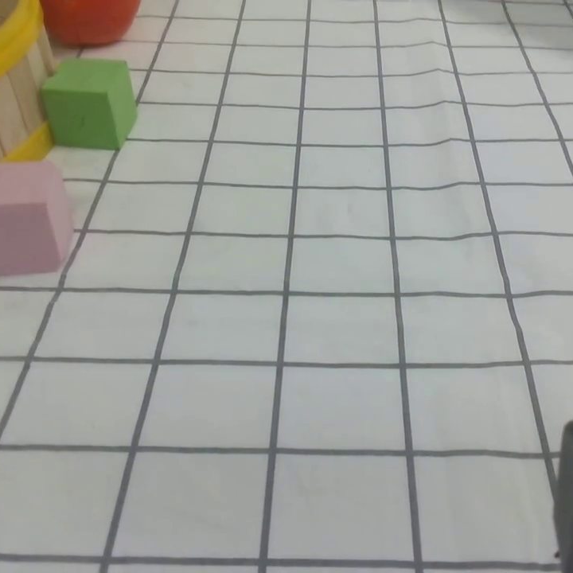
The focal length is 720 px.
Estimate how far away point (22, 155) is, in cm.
36.2
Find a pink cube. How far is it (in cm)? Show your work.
Pixel: (13, 205)
Endpoints: (10, 162), (18, 273)
Span in pixels = √((18 − 10)² + (273 − 162)²) = 111 px
True span ≈ 4.7 cm
Distance = focal length × true span ÷ span in pixels = 720 × 4.7 ÷ 111 = 30.5 cm
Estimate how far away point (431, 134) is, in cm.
40.4
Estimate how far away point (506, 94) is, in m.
0.439
